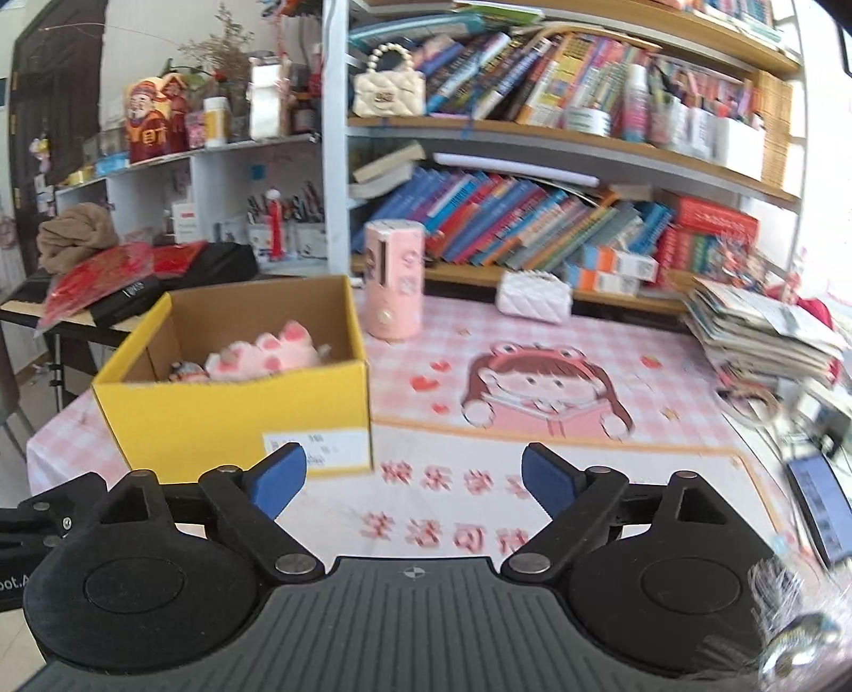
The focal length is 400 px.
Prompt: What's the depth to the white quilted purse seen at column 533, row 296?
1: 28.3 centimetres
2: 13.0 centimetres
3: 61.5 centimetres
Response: 3

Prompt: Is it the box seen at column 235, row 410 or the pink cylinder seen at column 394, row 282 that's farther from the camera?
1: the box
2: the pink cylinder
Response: 2

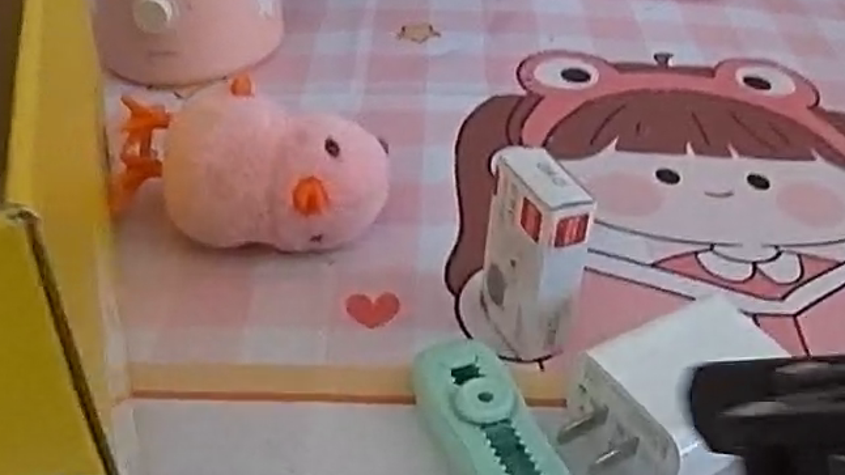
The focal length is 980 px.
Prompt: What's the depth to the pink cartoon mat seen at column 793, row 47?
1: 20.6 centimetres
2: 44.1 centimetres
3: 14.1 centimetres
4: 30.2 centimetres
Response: 2

